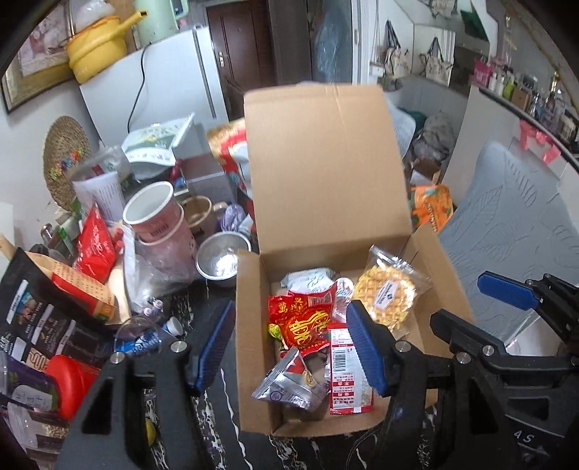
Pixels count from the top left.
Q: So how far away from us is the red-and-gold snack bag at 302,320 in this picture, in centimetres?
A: 25.2 centimetres.
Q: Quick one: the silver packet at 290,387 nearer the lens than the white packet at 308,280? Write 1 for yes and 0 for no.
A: 1
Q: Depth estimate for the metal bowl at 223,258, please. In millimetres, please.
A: 398 millimetres.
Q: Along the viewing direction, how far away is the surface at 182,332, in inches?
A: 12.6 inches.
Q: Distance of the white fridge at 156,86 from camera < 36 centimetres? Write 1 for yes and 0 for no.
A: 0
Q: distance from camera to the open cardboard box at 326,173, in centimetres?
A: 29.2 centimetres.
